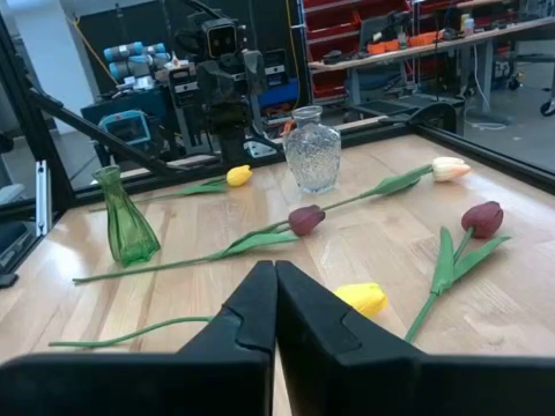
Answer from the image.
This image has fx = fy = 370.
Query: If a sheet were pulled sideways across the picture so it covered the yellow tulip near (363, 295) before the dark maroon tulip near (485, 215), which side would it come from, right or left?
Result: left
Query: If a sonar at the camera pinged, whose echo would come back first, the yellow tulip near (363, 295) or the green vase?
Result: the yellow tulip
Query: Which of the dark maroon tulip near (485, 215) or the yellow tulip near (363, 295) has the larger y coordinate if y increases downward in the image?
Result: the yellow tulip
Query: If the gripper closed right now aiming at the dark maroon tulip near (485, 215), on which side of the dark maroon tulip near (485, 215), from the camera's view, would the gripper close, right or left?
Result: left
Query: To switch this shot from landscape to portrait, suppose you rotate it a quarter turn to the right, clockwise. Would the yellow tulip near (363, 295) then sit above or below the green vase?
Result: below
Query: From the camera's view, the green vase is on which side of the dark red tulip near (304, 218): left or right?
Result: left
